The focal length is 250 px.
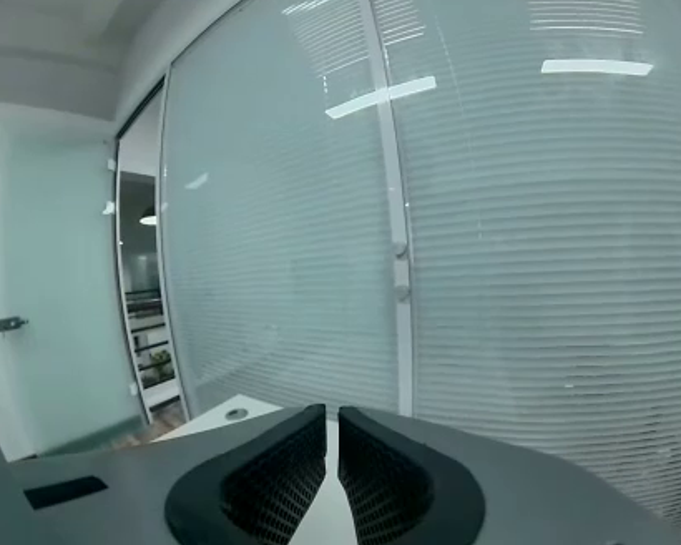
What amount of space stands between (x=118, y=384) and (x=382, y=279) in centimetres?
206.0

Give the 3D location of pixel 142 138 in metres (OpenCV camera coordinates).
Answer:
(-1.513, -1.040, 1.486)

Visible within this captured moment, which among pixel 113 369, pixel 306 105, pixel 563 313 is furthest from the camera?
pixel 113 369

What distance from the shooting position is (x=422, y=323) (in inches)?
21.64

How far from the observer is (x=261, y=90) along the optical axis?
2.359 feet

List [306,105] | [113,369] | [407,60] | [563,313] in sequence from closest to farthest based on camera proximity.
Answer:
[563,313] < [407,60] < [306,105] < [113,369]

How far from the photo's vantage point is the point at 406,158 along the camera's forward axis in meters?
0.543

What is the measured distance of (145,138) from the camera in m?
1.494

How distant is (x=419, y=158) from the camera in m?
0.530

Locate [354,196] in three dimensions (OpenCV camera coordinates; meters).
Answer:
(0.036, -0.189, 0.612)

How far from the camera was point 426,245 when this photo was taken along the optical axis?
1.763 ft

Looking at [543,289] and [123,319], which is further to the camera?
[123,319]

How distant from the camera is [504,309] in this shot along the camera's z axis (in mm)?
470

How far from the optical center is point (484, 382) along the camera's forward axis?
49.1cm

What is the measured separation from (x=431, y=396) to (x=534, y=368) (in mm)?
241

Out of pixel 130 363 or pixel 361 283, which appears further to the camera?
pixel 130 363

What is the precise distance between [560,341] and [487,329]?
0.525 ft

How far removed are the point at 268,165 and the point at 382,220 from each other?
16.04 inches

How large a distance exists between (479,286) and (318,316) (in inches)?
16.27

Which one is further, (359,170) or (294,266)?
(294,266)

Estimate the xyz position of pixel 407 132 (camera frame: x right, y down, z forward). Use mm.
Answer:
(158, -328, 536)

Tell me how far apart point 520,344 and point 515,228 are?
24.2 cm

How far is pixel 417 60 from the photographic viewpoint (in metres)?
0.506
